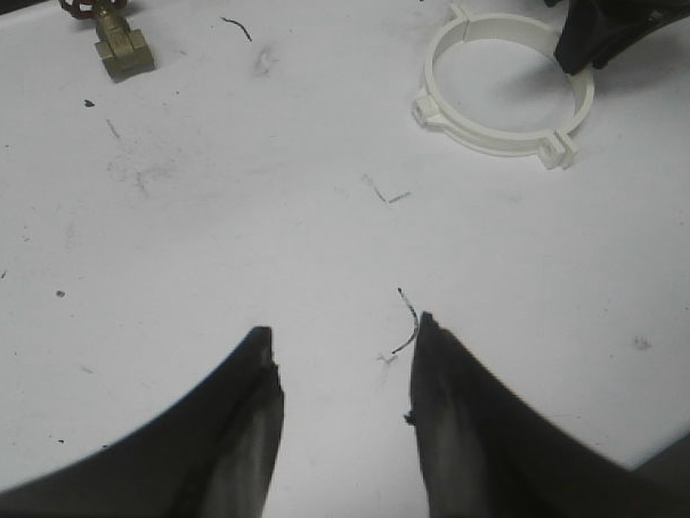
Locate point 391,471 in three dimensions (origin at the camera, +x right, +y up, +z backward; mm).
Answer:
(25, -114, -307)

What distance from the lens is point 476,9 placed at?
1.479 ft

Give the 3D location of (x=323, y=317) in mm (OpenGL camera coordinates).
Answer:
(-13, -36, -341)

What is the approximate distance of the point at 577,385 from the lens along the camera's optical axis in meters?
0.328

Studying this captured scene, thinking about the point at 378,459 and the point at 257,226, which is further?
the point at 257,226

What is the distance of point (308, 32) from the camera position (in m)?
0.436

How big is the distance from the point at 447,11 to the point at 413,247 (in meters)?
0.215

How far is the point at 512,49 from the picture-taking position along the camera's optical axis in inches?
17.08

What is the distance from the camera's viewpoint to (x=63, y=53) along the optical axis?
1.375ft

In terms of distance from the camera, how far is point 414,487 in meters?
0.303

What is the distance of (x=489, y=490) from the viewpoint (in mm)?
79

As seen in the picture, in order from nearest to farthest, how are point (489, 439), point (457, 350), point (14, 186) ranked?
point (489, 439), point (457, 350), point (14, 186)

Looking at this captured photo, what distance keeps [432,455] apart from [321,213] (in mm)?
275

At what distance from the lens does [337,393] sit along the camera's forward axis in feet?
1.060

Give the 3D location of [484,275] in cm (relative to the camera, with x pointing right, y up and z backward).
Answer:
(8.8, -1.0, -35.5)

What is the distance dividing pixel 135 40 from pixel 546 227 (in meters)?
0.314

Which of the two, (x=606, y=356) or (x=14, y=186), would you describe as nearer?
(x=606, y=356)

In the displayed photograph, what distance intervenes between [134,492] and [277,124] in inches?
14.03

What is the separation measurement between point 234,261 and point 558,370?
0.207 metres

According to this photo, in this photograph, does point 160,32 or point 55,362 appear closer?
point 55,362

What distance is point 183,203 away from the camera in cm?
37.0

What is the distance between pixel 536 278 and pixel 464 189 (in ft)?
0.250

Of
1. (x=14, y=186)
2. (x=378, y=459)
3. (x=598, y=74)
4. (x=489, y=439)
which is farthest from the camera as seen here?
(x=598, y=74)
